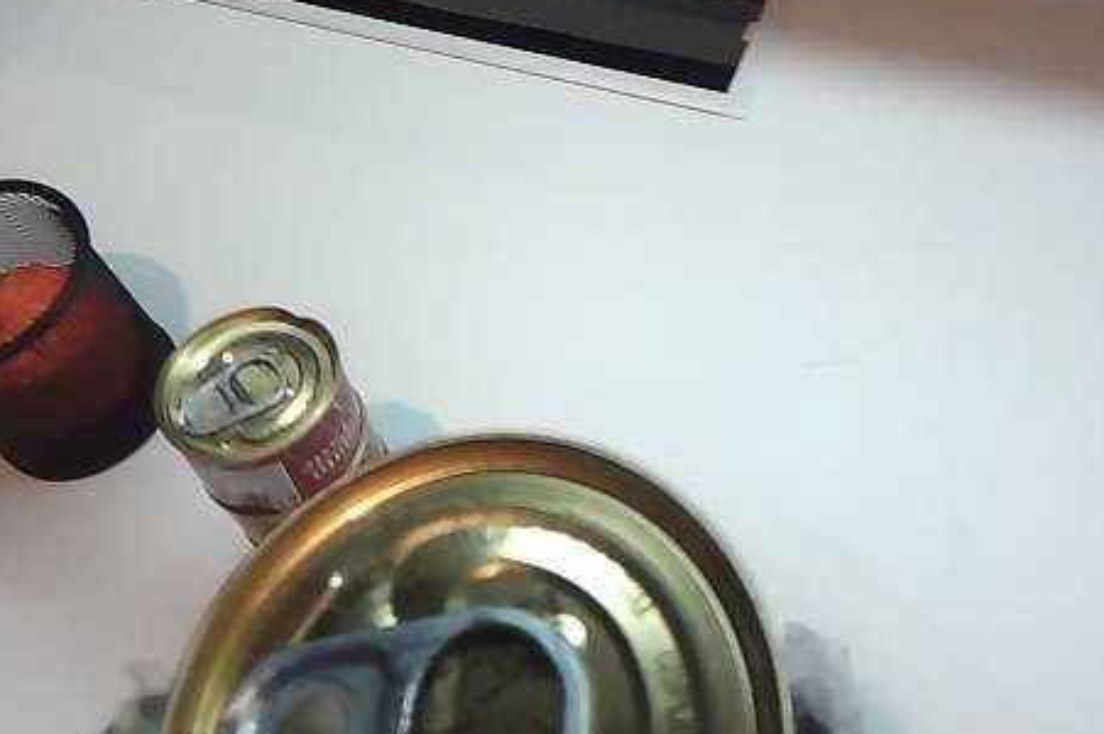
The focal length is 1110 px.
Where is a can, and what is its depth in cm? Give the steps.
Pixel: (263, 414)
Edge pixels: (192, 461), (338, 358)
Size in pixels = sqrt((338 - 192)^2 + (461 - 358)^2) = 179 px
Real size: about 5.0 cm
Depth = focal length * real size / size in pixels = 1110 * 5.0 / 179 = 31.0 cm
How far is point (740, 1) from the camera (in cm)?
60.1
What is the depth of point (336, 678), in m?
0.091
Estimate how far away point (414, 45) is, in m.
0.610
